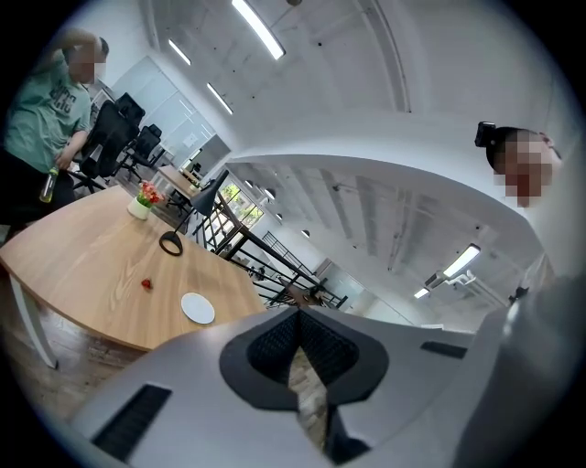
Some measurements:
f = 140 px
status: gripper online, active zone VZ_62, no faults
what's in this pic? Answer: A tilted fisheye view from a gripper shows a wooden table with a few small items on it, in a bright office with two people nearby.
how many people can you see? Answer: There are two people in view.
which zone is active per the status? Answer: Zone VZ_62
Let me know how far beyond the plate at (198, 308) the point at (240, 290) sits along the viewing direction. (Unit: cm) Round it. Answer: About 41cm
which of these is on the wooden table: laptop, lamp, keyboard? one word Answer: Lamp
